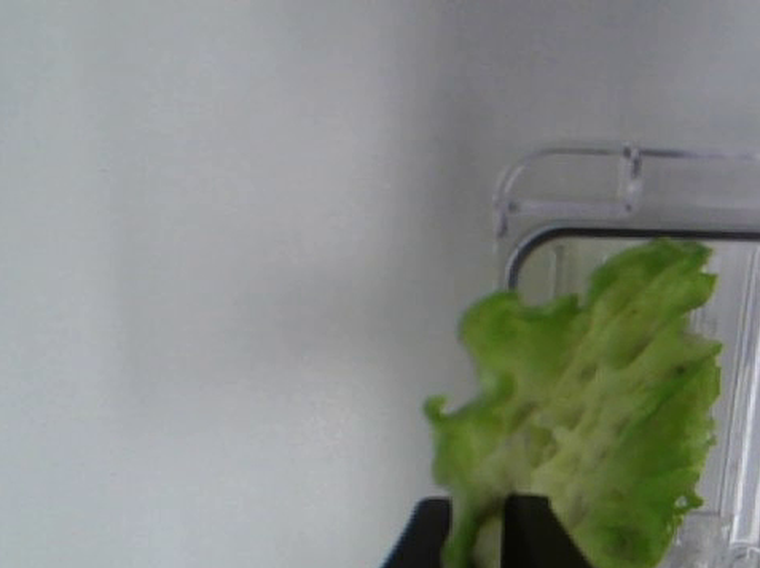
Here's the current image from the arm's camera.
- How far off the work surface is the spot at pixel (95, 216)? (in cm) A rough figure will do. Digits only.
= 0
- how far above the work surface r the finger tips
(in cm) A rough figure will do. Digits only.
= 6
